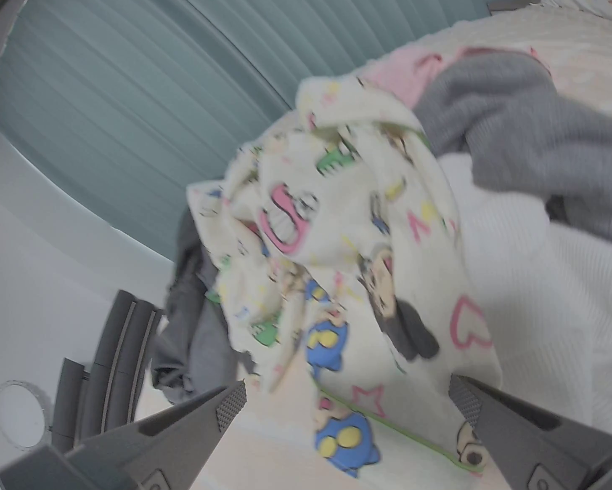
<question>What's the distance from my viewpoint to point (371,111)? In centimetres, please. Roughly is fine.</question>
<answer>approx. 12 cm</answer>
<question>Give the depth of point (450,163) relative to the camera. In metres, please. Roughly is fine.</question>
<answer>approx. 0.12 m</answer>
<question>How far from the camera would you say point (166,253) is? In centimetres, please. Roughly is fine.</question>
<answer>approx. 188 cm</answer>
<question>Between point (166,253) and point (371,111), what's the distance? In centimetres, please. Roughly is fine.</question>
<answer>approx. 220 cm</answer>
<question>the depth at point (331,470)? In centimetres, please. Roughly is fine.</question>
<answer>approx. 9 cm</answer>
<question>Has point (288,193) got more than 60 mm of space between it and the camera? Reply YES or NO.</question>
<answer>YES</answer>
